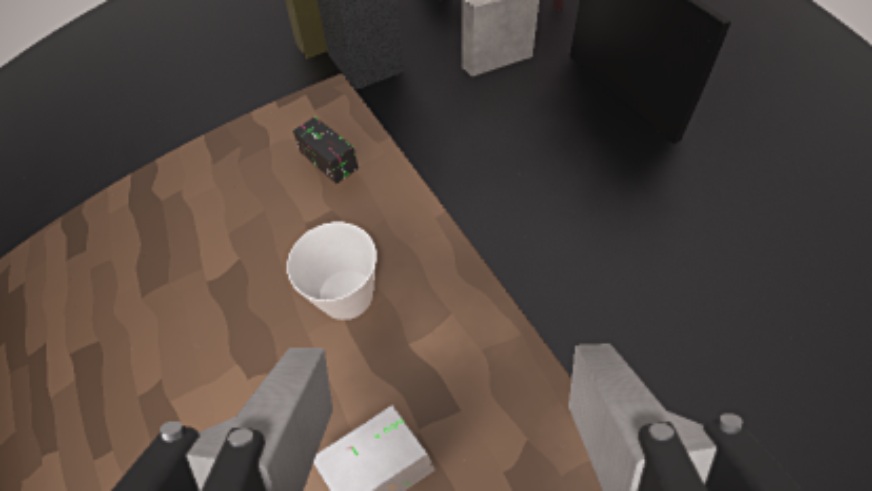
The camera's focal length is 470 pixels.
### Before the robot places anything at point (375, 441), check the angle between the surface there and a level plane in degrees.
About 0°

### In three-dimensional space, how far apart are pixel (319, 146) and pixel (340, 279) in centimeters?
About 19.6 cm

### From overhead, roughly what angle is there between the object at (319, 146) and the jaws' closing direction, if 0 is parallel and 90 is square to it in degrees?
About 46°

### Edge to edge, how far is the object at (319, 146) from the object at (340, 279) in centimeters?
About 13.2 cm

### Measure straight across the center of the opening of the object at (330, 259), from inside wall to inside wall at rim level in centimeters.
About 9.5 cm

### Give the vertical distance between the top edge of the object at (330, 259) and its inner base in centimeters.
About 7.6 cm

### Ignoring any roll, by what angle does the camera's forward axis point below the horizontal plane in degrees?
About 56°

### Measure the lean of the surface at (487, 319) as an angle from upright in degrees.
About 90°

